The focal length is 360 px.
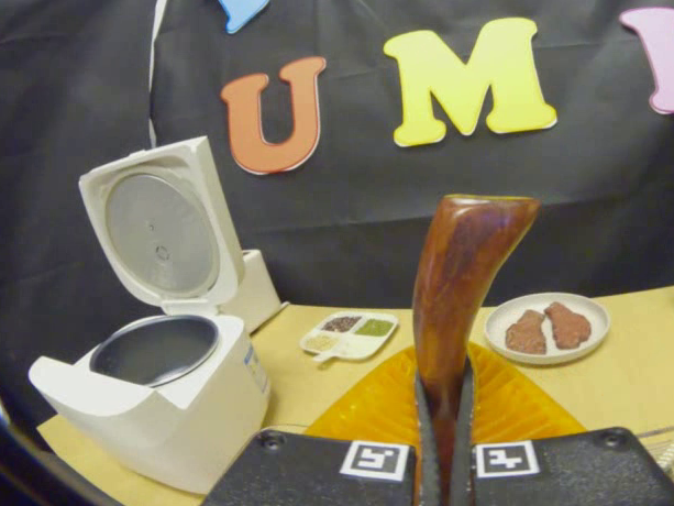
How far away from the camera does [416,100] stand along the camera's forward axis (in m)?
0.692

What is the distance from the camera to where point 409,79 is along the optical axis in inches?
26.90

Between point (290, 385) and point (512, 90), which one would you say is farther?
point (512, 90)

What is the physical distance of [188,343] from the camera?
407mm

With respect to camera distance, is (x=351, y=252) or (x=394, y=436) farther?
(x=351, y=252)

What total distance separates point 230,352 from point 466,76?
28.69 inches

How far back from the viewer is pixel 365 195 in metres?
0.777

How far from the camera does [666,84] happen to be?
40.4 cm

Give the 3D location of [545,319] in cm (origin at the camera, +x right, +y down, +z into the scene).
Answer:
(34.5, 14.2, 52.0)

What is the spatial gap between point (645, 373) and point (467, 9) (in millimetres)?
881

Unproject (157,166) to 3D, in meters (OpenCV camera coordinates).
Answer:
(-0.237, -0.109, 0.397)

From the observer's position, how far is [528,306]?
22.49 inches

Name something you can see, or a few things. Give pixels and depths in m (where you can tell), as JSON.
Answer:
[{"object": "small sauce dish", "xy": [349, 334], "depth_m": 0.643}, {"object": "open cooker", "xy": [162, 398]}, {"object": "toaster", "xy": [263, 288], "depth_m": 0.799}, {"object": "wooden spoon", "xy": [459, 288], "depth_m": 0.091}]

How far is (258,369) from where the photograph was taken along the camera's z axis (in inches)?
17.04

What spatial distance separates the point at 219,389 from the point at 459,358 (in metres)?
0.310

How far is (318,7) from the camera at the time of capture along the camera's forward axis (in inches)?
27.43

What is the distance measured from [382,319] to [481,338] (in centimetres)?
20.5

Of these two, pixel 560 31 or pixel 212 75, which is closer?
pixel 560 31
